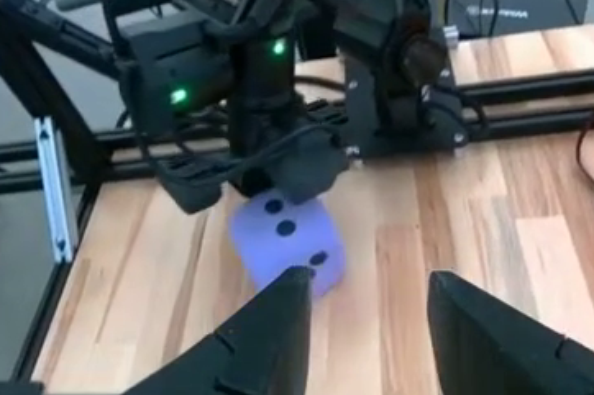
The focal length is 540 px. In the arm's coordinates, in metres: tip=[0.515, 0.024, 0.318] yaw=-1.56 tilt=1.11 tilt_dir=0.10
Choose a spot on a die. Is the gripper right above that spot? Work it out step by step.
Die: at (284, 240)
Spot straight below the gripper: below the image
Offset right in the image ≈ -0.089 m
Offset up in the image ≈ 0.222 m
Image right, in the arm's axes = (cos(yaw), sin(yaw)) = (cos(-1.56), sin(-1.56)) = (0.011, -1.000)
Image up, in the arm's axes = (-sin(yaw), cos(yaw)) = (1.000, 0.011)
Move = offset right * image right + offset up * image up = -0.089 * (0.011, -1.000) + 0.222 * (1.000, 0.011) = (0.221, 0.091) m
Target = tip + move = (0.515, 0.024) + (0.221, 0.091) = (0.736, 0.115) m
Distance to move = sqrt(0.221^2 + 0.091^2) = 0.239 m
Lined up (within 0.02 m)? 0.239 >= 0.02, so no
